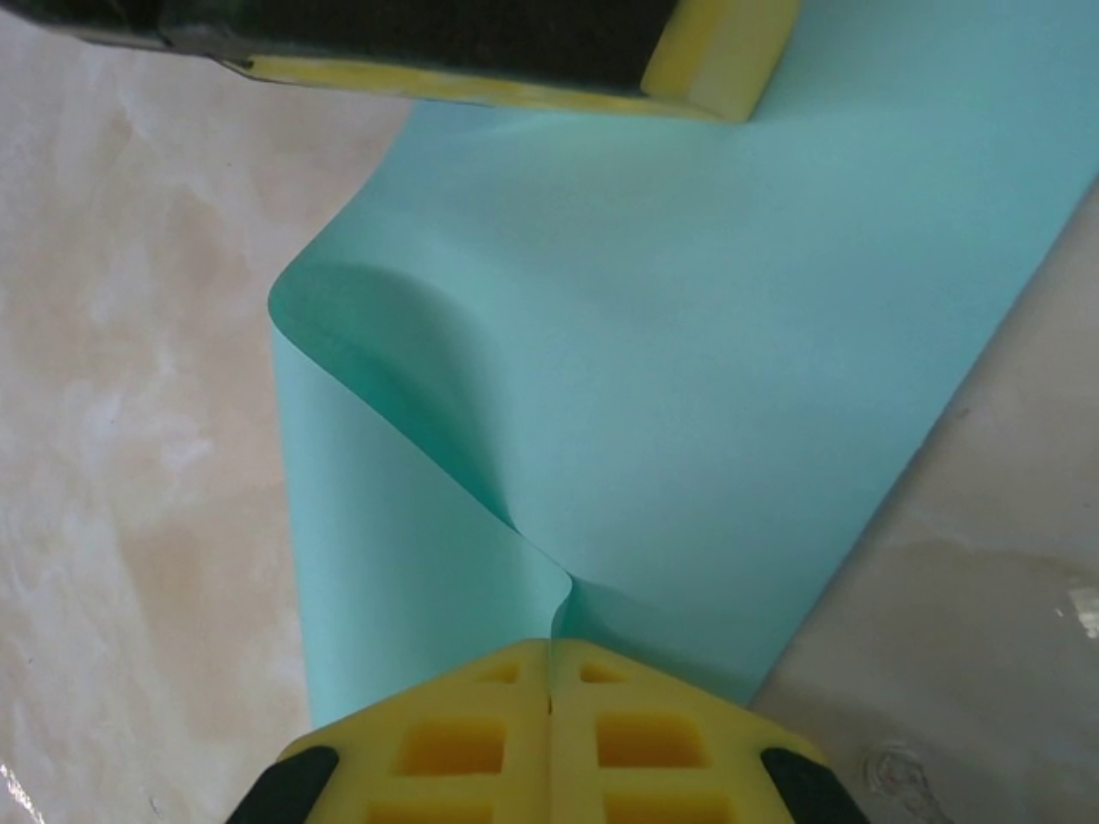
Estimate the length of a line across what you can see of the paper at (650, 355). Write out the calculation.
Real size ≈ 10.9 cm
Edges: (278, 375), (986, 338)
Size in the image = sqrt((986 - 278)^2 + (375 - 338)^2) = 709 px
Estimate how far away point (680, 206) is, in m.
0.093
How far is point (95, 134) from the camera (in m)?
0.157
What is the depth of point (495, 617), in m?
0.100
